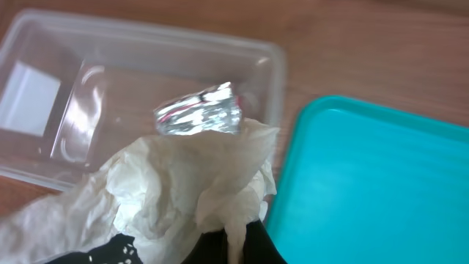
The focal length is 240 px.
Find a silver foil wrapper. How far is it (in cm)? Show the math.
Location: (206, 110)
Opposite edges: (154, 110), (239, 107)
Size in pixels = sqrt((239 - 154)^2 + (110 - 107)^2) = 85 px
Actual size ≈ 10.9 cm
Depth = focal length * actual size / size in pixels = 240 * 10.9 / 85 = 30.8 cm
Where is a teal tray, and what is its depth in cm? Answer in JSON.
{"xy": [370, 206], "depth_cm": 29.4}
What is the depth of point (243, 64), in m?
0.27
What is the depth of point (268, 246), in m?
0.06
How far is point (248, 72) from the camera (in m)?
0.28
